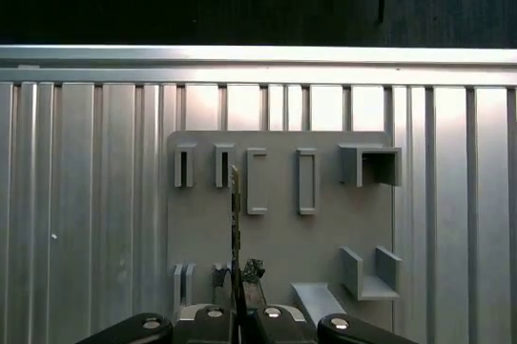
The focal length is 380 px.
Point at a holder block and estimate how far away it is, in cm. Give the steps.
Pixel: (257, 182)
Edges: (257, 148), (257, 214)
Size in the image = 214 - 148 = 66 px
True size ≈ 6.0 cm
Depth = focal length × true size / size in the image = 380 × 6.0 / 66 = 34.5 cm
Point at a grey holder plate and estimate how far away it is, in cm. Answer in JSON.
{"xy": [288, 241], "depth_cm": 34.9}
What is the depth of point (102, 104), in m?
0.362
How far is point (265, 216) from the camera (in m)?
0.349
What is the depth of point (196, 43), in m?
1.208
